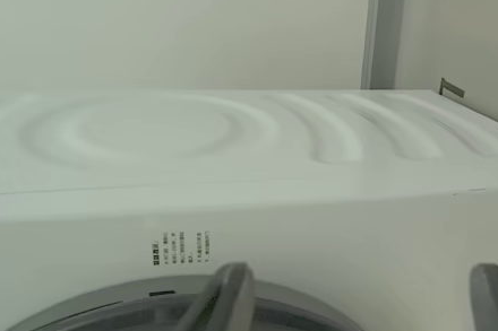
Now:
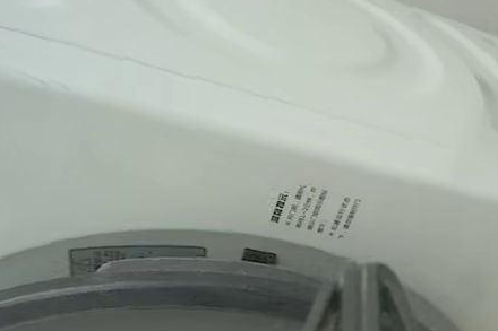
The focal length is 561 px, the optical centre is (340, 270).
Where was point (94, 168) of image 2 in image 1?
[27, 267]
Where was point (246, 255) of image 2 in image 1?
[150, 296]
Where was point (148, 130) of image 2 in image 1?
[54, 229]
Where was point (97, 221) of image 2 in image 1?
[40, 303]
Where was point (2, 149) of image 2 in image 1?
out of view
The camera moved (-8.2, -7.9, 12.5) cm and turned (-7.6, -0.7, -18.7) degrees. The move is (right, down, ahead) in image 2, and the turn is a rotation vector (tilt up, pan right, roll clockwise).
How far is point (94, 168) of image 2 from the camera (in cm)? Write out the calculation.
Match in image 1: (27, 267)
Lens distortion: small
Corrected for the turn = (27, 267) rotated by (7.6, 0.7, 18.7) degrees = (59, 92)
Parallax in y = 92 - 168 = -76 px
Pixels from centre = 92 - 270 = -178 px
Depth = (focal length * move down - pixels from centre * move ahead) / parallax = (561 * (-7.9) - (-178) * 12.5) / (-76) = (-4431.9 - (-2225)) / (-76) = -2206.9 / (-76) = 29.0 cm
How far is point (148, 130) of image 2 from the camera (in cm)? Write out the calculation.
Match in image 1: (54, 229)
Lens distortion: small
Corrected for the turn = (54, 229) rotated by (7.6, 0.7, 18.7) degrees = (95, 63)
Parallax in y = 63 - 130 = -67 px
Pixels from centre = 63 - 270 = -207 px
Depth = (focal length * move down - pixels from centre * move ahead) / parallax = (561 * (-7.9) - (-207) * 12.5) / (-67) = (-4431.9 - (-2587.5)) / (-67) = -1844.4 / (-67) = 27.5 cm
